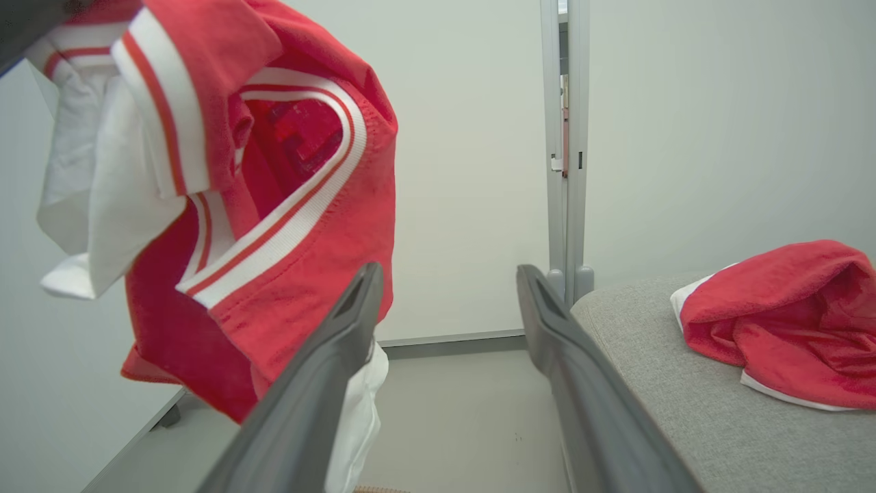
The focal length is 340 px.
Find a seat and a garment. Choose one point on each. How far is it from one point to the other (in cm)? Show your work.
Seat: at (758, 444), depth ≈ 23.7 cm
Garment: at (777, 315), depth ≈ 28.4 cm
Difference across the image ≈ 10.5 cm
Depth difference = 28.4 - 23.7 = 4.7 cm
Distance = √(difference across the image² + depth difference²) = √(10.5² + 4.7²) = 11.5 cm
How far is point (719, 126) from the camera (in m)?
0.644
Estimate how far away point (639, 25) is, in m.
0.593
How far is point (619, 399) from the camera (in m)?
0.064
